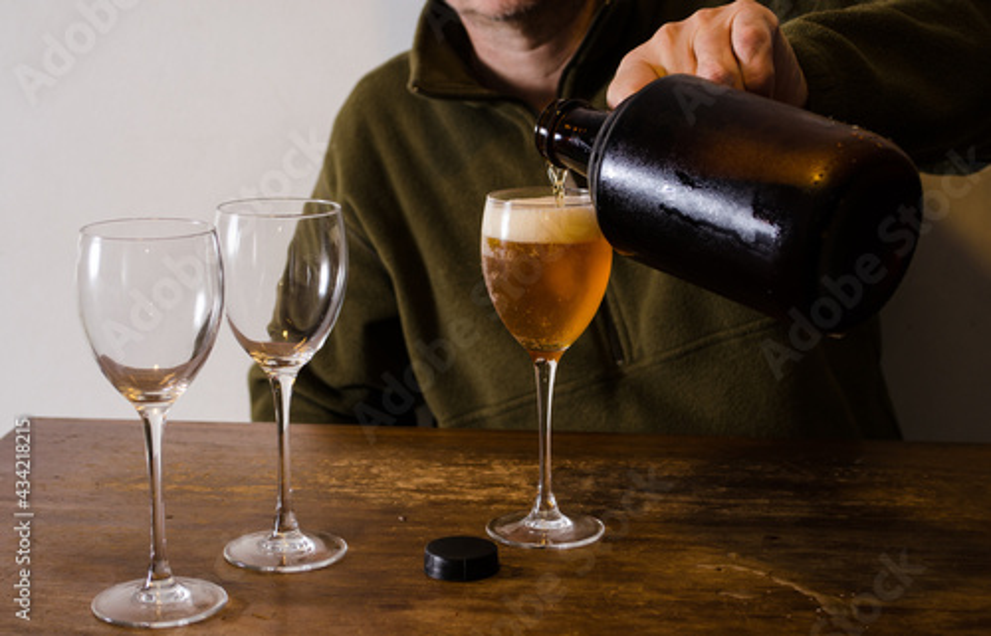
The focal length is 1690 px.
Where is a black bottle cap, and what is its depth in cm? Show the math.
Location: (460, 559)
Edge pixels: (425, 559), (498, 557)
Size in pixels = sqrt((498 - 425)^2 + (559 - 557)^2) = 73 px
Actual size ≈ 3.9 cm
Distance from the camera = focal length * actual size / size in pixels = 1690 * 3.9 / 73 = 90.3 cm
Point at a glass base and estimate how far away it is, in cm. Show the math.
Location: (159, 603)
Edge pixels: (92, 607), (226, 599)
Size in pixels = sqrt((226 - 92)^2 + (607 - 599)^2) = 134 px
Actual size ≈ 7.0 cm
Distance from the camera = focal length * actual size / size in pixels = 1690 * 7.0 / 134 = 88.3 cm
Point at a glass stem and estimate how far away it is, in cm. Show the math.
Location: (155, 496)
Edge pixels: (153, 407), (159, 585)
Size in pixels = sqrt((159 - 153)^2 + (585 - 407)^2) = 178 px
Actual size ≈ 9.3 cm
Distance from the camera = focal length * actual size / size in pixels = 1690 * 9.3 / 178 = 88.3 cm
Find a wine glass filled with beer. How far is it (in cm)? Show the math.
Location: (546, 323)
Edge pixels: (542, 189), (546, 545)
Size in pixels = sqrt((546 - 542)^2 + (545 - 189)^2) = 356 px
Actual size ≈ 20.6 cm
Distance from the camera = focal length * actual size / size in pixels = 1690 * 20.6 / 356 = 97.8 cm
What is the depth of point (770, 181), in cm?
81.7
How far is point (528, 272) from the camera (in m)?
0.970
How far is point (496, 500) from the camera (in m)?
1.031
